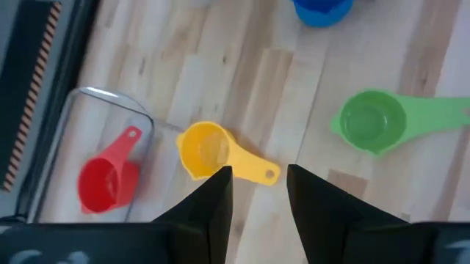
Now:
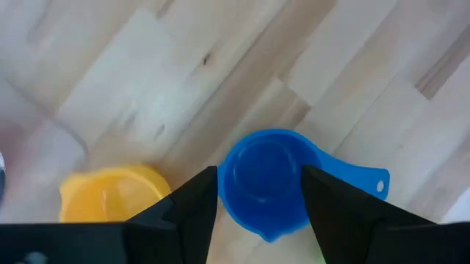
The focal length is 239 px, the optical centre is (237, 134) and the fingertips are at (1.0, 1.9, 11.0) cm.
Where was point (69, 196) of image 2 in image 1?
[181, 144]
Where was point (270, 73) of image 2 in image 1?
[260, 47]
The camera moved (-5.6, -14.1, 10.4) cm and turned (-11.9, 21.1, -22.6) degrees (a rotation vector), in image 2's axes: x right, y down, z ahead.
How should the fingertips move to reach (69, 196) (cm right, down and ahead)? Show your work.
Match in image 1: (181, 144)
Lens distortion: small
Without the rotation = (181, 144) rotated by (11.9, -21.1, 22.6) degrees = (85, 45)
Shift in y = 45 - 196 = -151 px
Pixels from centre = 45 - 134 = -89 px
Depth = (focal length * move down - pixels from centre * move ahead) / shift = (239 * (-14.1) - (-89) * 10.4) / (-151) = (-3369.9 - (-925.6)) / (-151) = -2444.3 / (-151) = 16.2 cm
Right of the camera = (x - centre x) * depth / focal length = (69 - 237) * 16.2 / 239 = -11.4 cm
Down from the camera = (y - centre y) * depth / focal length = (196 - 134) * 16.2 / 239 = 4.2 cm
Offset = (right, down, depth) - fingertips = (-11.4, 4.2, 16.2) - (1.0, 1.9, 11.0) = (-12.4, 2.3, 5.2) cm
Between the fingers? no
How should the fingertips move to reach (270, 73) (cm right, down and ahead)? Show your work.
Match in image 1: (260, 47)
Lens distortion: small
Without the rotation = (260, 47) rotated by (11.9, -21.1, 22.6) degrees = (217, -15)
Shift in y = -15 - 73 = -88 px
Pixels from centre = -15 - 134 = -149 px
Depth = (focal length * move down - pixels from centre * move ahead) / shift = (239 * (-14.1) - (-149) * 10.4) / (-88) = (-3369.9 - (-1549.6)) / (-88) = -1820.3 / (-88) = 20.7 cm
Right of the camera = (x - centre x) * depth / focal length = (270 - 237) * 20.7 / 239 = 2.9 cm
Down from the camera = (y - centre y) * depth / focal length = (73 - 134) * 20.7 / 239 = -5.3 cm
Offset = (right, down, depth) - fingertips = (2.9, -5.3, 20.7) - (1.0, 1.9, 11.0) = (1.9, -7.2, 9.7) cm
Between the fingers? no
